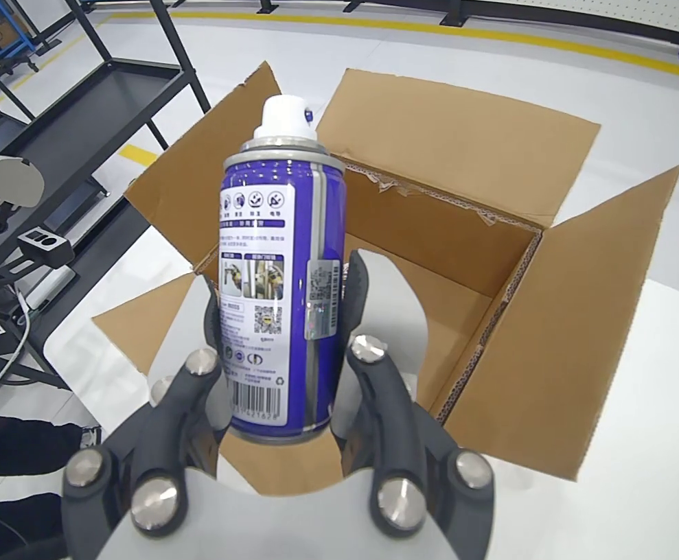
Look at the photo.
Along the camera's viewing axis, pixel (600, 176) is 134 cm out.
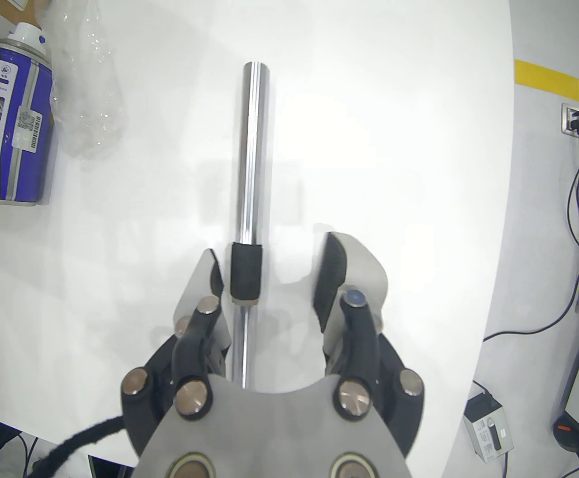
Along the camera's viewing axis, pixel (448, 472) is 73 cm out.
